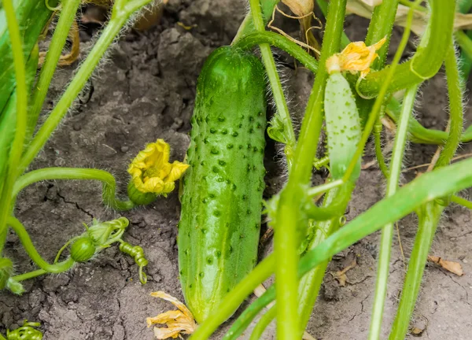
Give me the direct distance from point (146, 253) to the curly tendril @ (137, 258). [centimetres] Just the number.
1.0

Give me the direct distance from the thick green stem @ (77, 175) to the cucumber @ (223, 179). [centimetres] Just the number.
6.9

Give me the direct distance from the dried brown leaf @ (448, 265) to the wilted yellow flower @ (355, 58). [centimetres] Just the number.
12.0

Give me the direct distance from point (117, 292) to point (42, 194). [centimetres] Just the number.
5.8

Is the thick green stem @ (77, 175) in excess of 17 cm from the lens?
yes

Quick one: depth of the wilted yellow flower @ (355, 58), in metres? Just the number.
0.317

